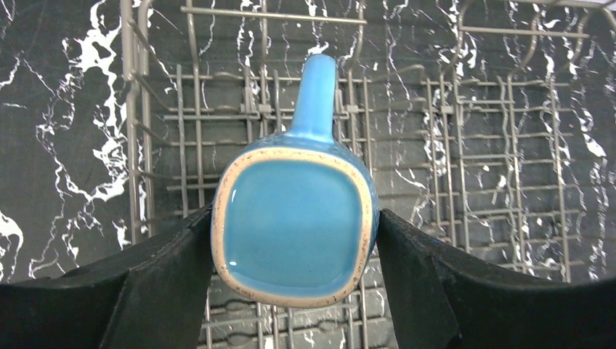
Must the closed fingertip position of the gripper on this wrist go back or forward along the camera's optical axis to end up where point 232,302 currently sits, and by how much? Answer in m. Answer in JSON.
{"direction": "forward", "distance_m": 0.125}

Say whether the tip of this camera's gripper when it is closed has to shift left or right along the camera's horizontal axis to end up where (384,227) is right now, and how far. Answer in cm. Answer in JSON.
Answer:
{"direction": "right", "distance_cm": 3.7}

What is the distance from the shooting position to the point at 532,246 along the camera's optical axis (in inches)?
13.57

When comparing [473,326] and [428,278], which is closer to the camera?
[473,326]

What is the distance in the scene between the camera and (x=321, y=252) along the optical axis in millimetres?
101

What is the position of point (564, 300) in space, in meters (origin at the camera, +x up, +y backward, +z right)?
(-0.018, -0.045, 0.038)

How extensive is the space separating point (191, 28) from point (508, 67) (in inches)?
13.39

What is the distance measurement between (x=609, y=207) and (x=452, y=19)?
29.3 centimetres

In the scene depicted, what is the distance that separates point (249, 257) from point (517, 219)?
1.151 ft

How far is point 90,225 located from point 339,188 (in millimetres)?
245

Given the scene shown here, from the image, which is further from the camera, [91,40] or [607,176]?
[607,176]

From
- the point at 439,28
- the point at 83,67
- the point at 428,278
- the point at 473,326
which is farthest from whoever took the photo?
the point at 439,28

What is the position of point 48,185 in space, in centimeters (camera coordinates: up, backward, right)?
(-0.7, -25.0, -20.5)

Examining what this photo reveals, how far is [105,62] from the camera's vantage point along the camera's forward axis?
264 mm

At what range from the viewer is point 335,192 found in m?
0.099

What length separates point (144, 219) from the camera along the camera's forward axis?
0.265m

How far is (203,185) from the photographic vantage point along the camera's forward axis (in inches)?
10.67

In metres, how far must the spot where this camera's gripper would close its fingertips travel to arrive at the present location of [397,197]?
0.191

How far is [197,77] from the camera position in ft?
0.908

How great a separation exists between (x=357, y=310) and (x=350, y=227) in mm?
230

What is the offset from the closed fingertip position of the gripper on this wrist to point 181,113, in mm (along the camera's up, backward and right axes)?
(73, -121, -102)

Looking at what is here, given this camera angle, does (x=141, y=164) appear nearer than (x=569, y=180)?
Yes

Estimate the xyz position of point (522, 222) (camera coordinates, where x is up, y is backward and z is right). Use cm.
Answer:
(-4.9, -34.3, 24.4)

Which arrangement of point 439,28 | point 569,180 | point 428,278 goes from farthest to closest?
1. point 569,180
2. point 439,28
3. point 428,278

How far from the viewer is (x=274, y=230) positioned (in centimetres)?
10.0

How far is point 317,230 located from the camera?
10.0 centimetres

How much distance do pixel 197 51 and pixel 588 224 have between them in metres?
0.469
